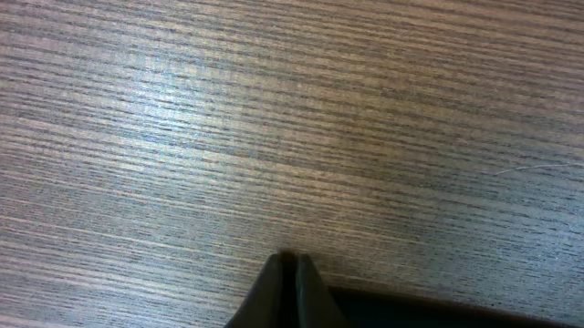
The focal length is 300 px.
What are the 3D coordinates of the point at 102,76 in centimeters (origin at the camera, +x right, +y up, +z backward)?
(-6.4, 3.0, -9.9)

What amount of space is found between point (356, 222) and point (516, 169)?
0.06m

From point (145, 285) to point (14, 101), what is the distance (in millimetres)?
77

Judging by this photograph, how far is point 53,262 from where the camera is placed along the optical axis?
0.336 feet

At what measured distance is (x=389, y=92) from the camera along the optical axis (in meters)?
0.10

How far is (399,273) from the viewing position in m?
0.10

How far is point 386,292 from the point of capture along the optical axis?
0.10 meters

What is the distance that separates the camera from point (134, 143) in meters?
0.10

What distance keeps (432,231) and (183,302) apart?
88 millimetres

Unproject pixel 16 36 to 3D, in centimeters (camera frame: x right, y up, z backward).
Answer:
(-9.2, 4.3, -9.9)

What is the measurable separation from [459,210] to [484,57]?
0.05 meters

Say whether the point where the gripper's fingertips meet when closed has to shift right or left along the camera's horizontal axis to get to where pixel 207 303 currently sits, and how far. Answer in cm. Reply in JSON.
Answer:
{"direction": "left", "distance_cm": 2.8}

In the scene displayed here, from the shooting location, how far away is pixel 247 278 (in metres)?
0.10

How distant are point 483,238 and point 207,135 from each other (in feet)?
0.32

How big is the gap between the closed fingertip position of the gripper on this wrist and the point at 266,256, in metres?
0.01

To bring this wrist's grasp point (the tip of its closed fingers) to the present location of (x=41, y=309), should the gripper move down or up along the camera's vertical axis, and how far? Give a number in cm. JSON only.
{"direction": "down", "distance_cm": 1.8}

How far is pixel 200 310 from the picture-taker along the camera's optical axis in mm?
102

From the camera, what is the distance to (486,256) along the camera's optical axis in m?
0.10

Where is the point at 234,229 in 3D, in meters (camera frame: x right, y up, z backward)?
(-0.020, -0.022, -0.100)

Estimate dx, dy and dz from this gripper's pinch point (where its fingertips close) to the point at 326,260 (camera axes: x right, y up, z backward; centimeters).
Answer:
(1.2, 0.1, -0.5)

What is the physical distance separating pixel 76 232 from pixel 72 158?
26 millimetres

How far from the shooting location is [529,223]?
0.10 meters
